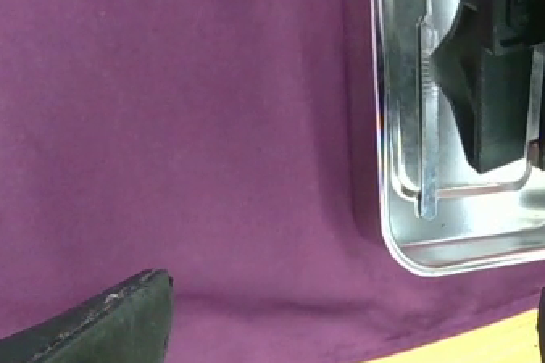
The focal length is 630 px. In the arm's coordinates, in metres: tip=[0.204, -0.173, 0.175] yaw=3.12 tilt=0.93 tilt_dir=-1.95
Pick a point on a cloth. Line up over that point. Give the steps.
Cloth: pixel (89, 47)
Going straight down, the gripper lands at: (209, 242)
Offset right in the image ~ -0.054 m
Offset up in the image ~ 0.084 m
Image right, in the arm's axes = (cos(yaw), sin(yaw)) = (cos(3.12), sin(3.12)) = (-1.000, 0.022)
Image up, in the arm's axes = (-sin(yaw), cos(yaw)) = (-0.022, -1.000)
Move = offset right * image right + offset up * image up = -0.054 * (-1.000, 0.022) + 0.084 * (-0.022, -1.000) = (0.052, -0.085) m
New position = tip + move = (0.204, -0.173) + (0.052, -0.085) = (0.256, -0.258) m
Distance to move = sqrt(0.052**2 + (-0.085)**2) = 0.100 m
Already lined up (within 0.02 m)? 0.100 >= 0.02, so no
